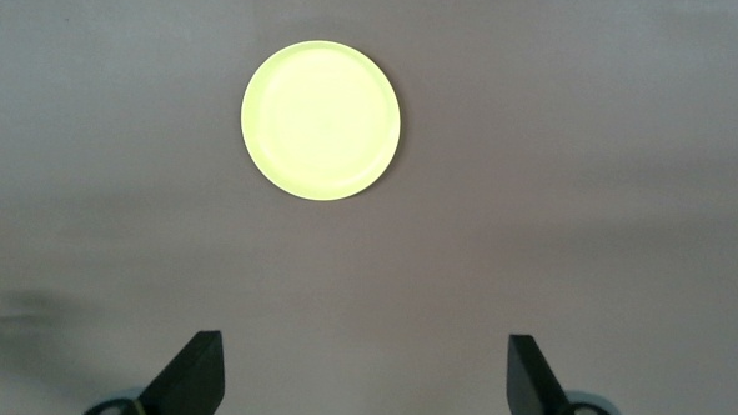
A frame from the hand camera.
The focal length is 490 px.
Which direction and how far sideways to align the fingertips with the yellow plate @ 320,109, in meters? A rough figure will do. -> 0.08 m left.
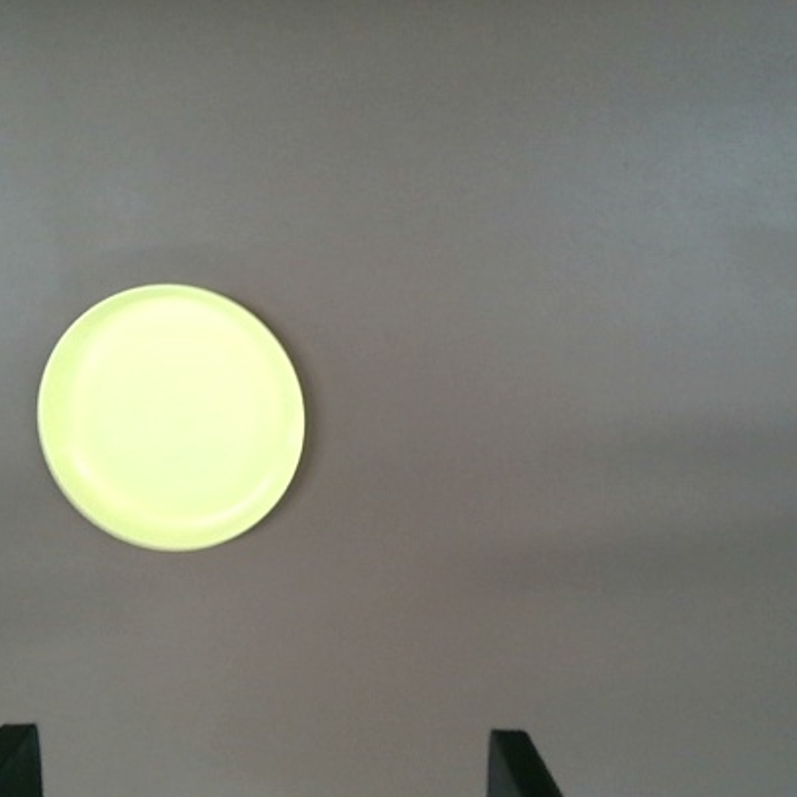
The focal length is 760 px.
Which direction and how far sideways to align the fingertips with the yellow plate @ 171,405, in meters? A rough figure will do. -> 0.09 m left.
